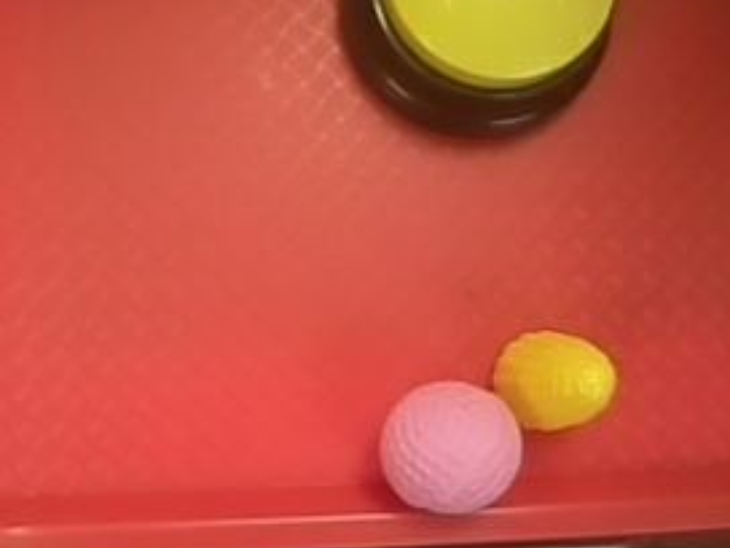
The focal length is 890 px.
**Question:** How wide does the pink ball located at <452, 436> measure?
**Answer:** 0.041 m.

